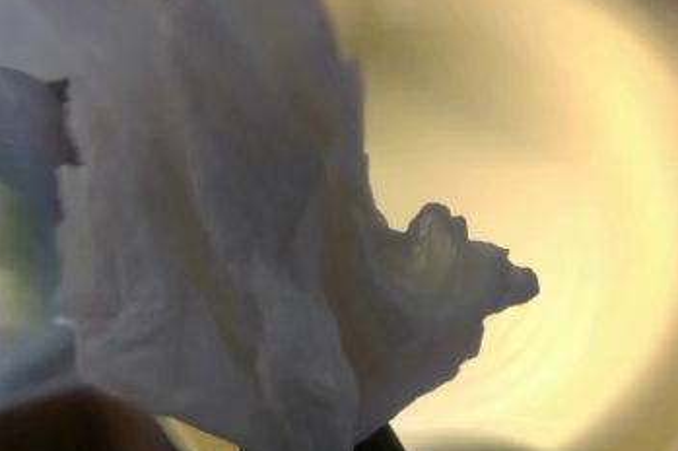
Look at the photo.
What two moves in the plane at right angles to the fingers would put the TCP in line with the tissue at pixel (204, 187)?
Left by 14mm, up by 36mm.

